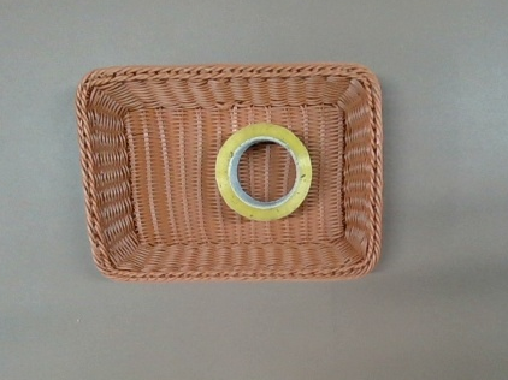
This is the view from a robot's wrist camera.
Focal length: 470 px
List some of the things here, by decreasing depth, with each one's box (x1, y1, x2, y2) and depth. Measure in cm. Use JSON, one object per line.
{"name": "brown wicker basket", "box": [76, 64, 383, 281], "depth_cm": 58.4}
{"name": "yellow tape roll", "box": [215, 123, 312, 221], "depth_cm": 54.4}

